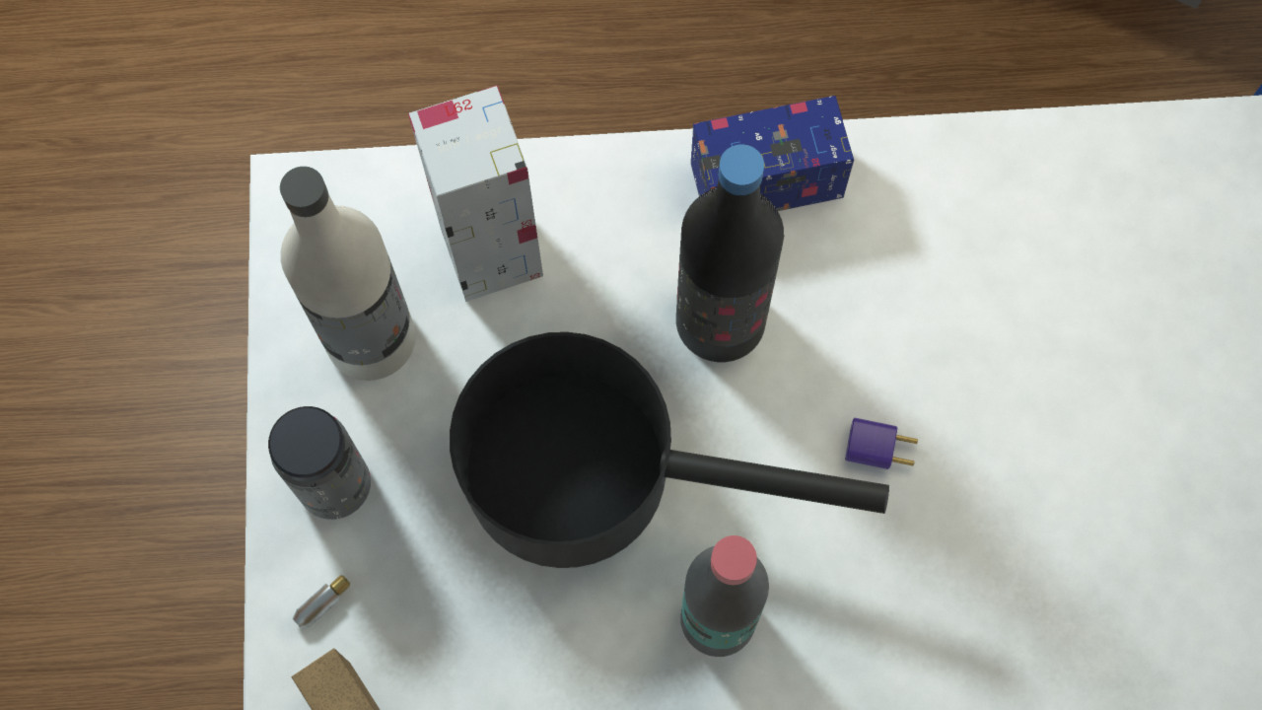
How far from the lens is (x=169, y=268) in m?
2.413

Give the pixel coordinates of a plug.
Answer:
[320, 603]

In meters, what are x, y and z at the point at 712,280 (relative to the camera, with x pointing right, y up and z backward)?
(0.060, 0.055, -1.218)

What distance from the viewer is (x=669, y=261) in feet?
4.641

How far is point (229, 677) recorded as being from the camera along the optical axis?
2.220 meters

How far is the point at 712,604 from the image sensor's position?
115.7 centimetres

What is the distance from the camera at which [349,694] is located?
122.2cm

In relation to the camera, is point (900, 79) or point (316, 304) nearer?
point (316, 304)

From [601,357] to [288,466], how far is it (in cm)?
26.3

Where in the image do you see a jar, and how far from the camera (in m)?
[319, 462], 1.224 m

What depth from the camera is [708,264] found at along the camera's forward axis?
47.41 inches

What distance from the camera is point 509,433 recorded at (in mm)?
1361

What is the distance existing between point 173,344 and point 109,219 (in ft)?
0.738

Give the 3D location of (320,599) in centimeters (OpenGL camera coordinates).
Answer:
(-24.4, -19.2, -130.3)

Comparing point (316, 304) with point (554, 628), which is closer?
point (316, 304)

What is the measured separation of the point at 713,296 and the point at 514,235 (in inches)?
6.88

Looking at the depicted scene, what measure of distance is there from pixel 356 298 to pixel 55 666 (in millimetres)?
1250

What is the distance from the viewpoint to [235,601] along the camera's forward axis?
225.4 centimetres

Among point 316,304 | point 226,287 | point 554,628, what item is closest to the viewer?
point 316,304
